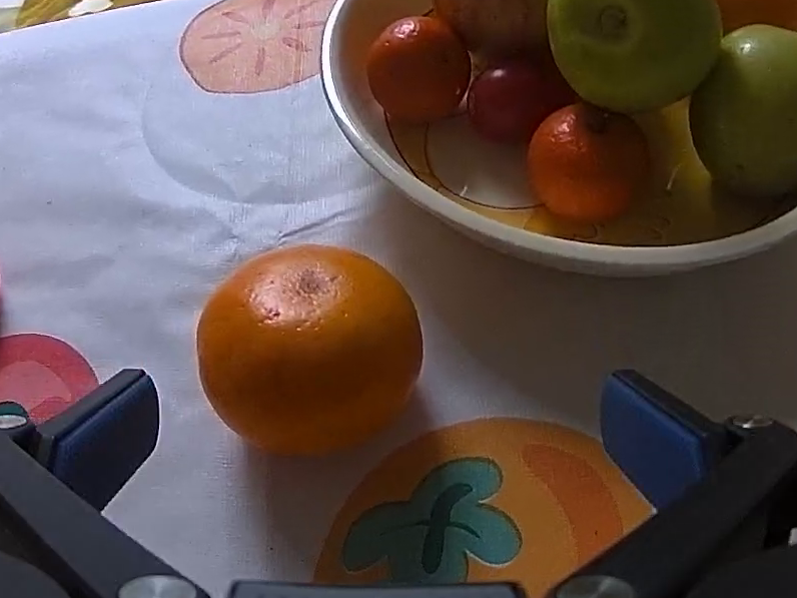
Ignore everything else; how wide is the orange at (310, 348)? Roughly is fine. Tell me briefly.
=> roughly 6 cm
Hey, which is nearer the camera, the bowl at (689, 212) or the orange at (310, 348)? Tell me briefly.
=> The orange is the nearer one.
